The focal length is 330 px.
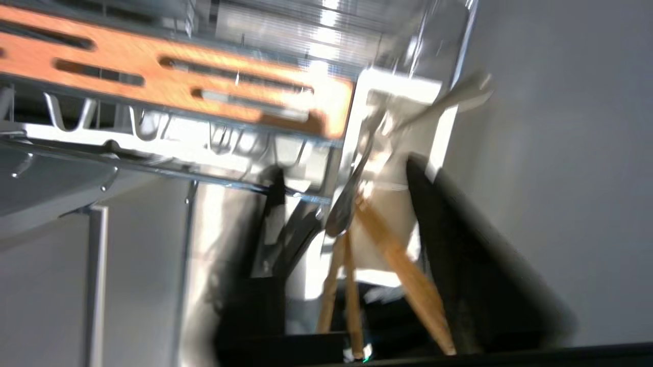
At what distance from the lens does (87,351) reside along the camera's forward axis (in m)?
0.411

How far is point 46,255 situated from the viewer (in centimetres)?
32.1

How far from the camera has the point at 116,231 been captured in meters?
0.441

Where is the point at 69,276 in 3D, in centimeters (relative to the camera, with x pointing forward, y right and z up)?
(35.7, -27.5, -9.6)

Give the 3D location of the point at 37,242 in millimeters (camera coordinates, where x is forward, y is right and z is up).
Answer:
(309, -267, -51)

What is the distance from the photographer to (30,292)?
1.007 ft

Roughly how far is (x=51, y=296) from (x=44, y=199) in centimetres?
10.2

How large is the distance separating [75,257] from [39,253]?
0.056m

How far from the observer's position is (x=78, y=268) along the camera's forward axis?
37.3cm

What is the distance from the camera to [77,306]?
380 millimetres

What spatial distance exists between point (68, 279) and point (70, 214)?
0.234 feet

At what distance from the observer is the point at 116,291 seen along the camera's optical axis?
460 millimetres

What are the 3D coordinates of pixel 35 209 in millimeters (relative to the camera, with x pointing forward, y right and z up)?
(302, -263, -20)

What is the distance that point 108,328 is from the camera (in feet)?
1.482

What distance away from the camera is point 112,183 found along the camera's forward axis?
16.67 inches
